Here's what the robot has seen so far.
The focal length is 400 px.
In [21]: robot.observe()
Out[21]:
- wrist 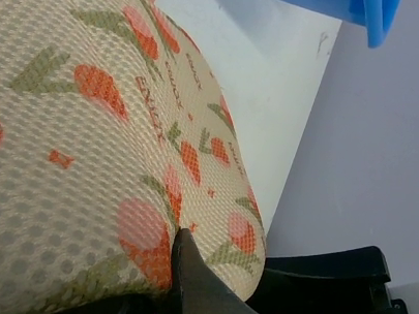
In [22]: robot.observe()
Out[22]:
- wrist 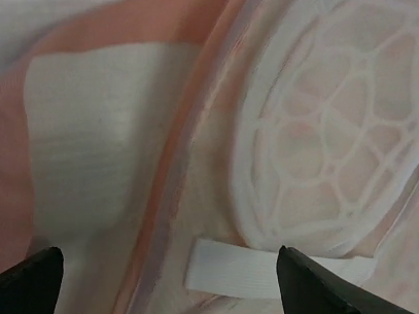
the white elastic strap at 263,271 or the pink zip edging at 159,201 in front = pink zip edging
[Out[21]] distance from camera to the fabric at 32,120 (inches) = 4
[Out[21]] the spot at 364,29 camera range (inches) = 31
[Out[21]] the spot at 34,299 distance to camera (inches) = 3
